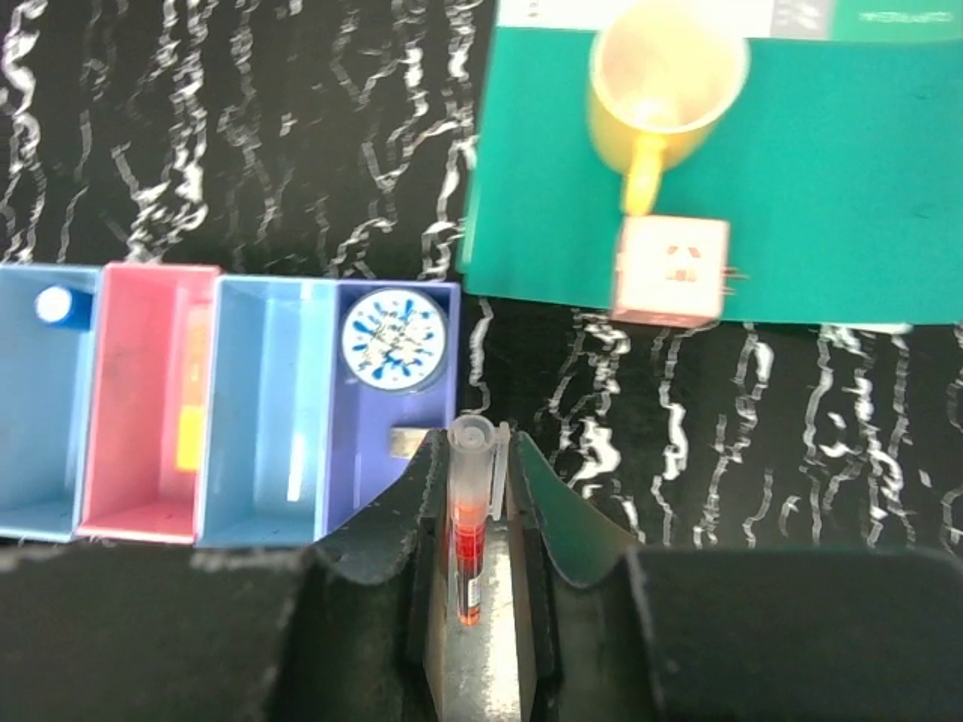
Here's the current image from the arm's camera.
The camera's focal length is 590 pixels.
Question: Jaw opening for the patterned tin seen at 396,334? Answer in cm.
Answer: 6.1 centimeters wide.

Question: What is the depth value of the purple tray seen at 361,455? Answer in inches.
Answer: Maybe 16.3 inches.

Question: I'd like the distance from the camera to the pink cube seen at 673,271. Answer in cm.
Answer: Roughly 35.3 centimeters.

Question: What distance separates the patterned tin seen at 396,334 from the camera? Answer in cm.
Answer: Estimated at 34.9 centimeters.

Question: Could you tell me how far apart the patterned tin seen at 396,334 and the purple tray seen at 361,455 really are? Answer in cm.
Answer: They're about 10.9 centimeters apart.

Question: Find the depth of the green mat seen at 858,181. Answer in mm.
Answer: Approximately 385 millimeters.

